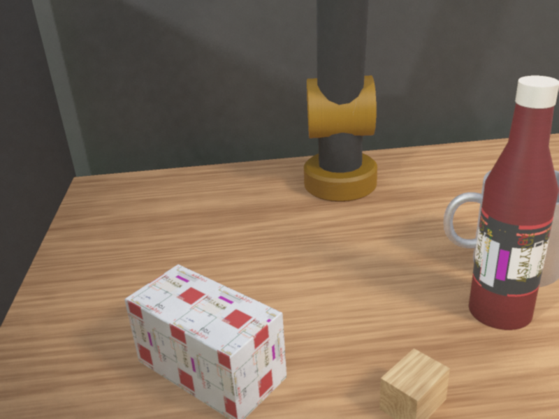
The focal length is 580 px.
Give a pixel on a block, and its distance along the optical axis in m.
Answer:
(414, 387), 0.446 m

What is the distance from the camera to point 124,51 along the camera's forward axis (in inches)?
34.39

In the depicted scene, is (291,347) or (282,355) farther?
(291,347)

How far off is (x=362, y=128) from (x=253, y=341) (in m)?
0.381

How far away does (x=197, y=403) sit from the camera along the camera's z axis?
0.489 m

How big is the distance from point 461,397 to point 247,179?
0.472 meters

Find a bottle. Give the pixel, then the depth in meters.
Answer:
[517, 214], 0.486 meters

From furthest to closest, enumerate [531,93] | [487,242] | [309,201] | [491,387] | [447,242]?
[309,201] > [447,242] > [487,242] > [491,387] > [531,93]

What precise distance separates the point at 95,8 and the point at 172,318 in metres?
0.560

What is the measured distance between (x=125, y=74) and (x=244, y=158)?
23.3 centimetres

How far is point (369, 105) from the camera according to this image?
72.7 cm

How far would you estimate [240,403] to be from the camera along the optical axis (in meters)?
0.460

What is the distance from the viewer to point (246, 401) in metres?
0.465

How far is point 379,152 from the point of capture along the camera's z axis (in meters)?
0.916

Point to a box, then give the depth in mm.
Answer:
[209, 340], 447 mm

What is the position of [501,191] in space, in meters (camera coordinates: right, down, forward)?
(0.187, -0.015, 0.488)

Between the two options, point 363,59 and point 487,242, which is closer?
point 487,242

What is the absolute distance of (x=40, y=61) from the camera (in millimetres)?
791

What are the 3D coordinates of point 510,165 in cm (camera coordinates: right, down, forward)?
(19.2, -3.7, 48.2)

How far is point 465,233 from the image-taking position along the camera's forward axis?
0.696m
